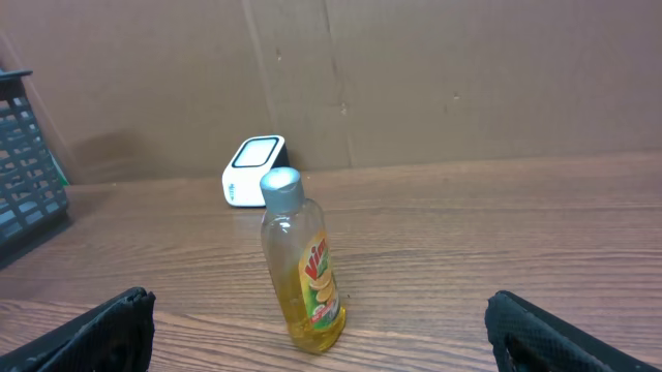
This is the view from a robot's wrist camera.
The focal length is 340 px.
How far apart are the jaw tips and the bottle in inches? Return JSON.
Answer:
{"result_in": 6.4}
